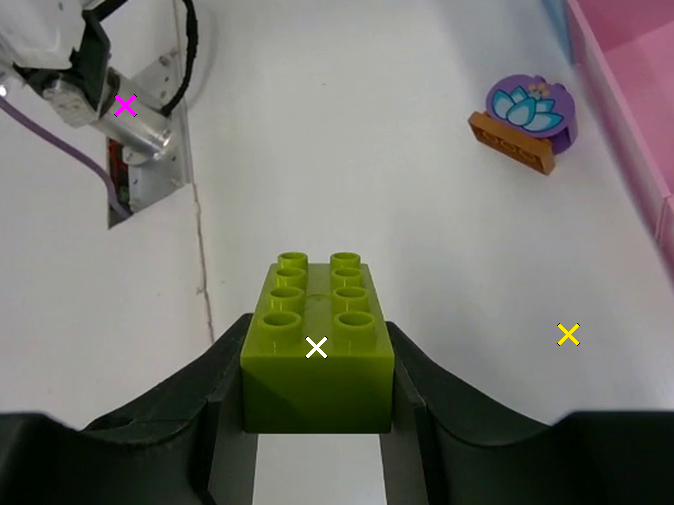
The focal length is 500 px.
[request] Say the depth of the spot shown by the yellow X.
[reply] The spot shown by the yellow X sits about 12.7 in away.
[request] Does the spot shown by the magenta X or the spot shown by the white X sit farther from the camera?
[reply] My answer is the spot shown by the magenta X.
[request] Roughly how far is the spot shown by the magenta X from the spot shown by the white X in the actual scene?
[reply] The distance is about 19.8 in.
